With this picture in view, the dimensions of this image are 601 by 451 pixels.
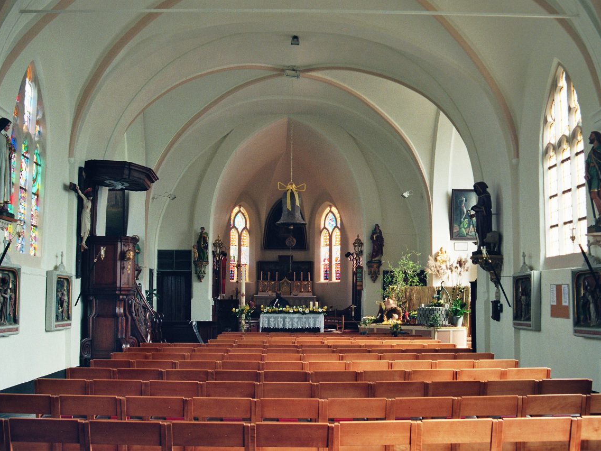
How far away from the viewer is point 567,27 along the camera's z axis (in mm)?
9697

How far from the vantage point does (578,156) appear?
10.6m

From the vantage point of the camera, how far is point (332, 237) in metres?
29.8

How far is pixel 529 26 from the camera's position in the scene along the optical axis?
36.9 ft

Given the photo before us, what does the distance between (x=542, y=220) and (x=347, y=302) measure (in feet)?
54.5

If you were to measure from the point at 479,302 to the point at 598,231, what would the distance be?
6074mm

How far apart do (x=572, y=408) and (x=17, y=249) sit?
27.9 ft

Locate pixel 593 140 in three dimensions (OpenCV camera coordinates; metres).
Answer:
(3.88, -1.12, 8.63)

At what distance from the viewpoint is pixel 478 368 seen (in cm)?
798

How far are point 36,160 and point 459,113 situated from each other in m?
9.13

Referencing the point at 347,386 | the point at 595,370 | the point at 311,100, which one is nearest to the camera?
the point at 347,386

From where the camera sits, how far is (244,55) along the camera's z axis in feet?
54.2

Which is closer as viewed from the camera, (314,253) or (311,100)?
(311,100)

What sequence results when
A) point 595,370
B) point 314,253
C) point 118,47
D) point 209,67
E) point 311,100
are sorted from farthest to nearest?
point 314,253 → point 311,100 → point 209,67 → point 118,47 → point 595,370

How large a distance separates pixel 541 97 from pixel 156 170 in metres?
12.0

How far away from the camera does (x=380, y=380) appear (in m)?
7.37

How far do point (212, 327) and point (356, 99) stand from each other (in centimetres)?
847

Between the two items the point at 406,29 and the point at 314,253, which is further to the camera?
the point at 314,253

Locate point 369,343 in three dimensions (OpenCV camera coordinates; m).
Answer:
(1.34, 2.29, 12.58)

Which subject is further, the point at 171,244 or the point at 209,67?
the point at 171,244

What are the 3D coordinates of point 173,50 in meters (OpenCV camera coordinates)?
(-2.78, -3.81, 14.02)

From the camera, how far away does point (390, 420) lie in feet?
16.2

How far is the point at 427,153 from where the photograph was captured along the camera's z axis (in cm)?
2087
